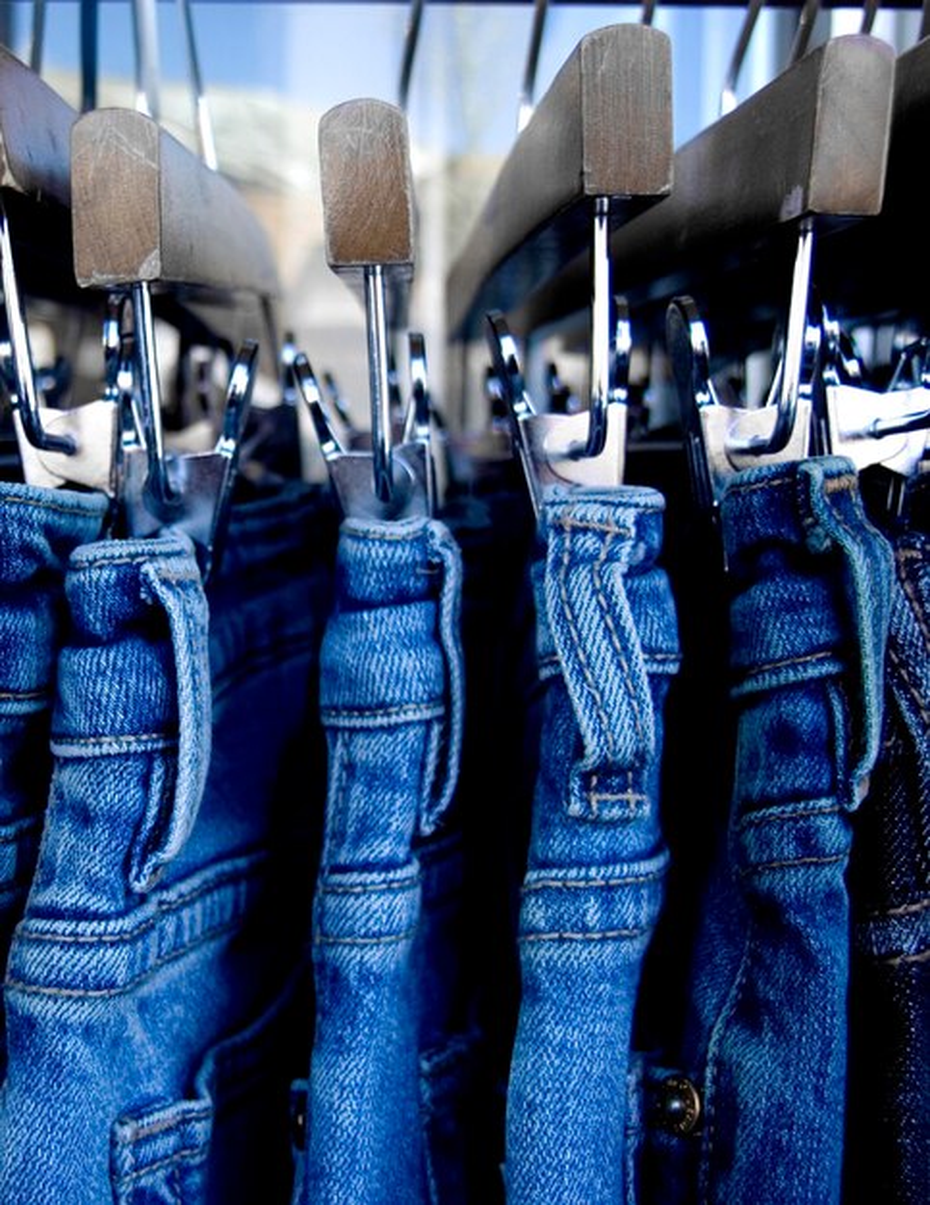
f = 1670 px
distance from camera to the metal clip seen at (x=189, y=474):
14.4 in
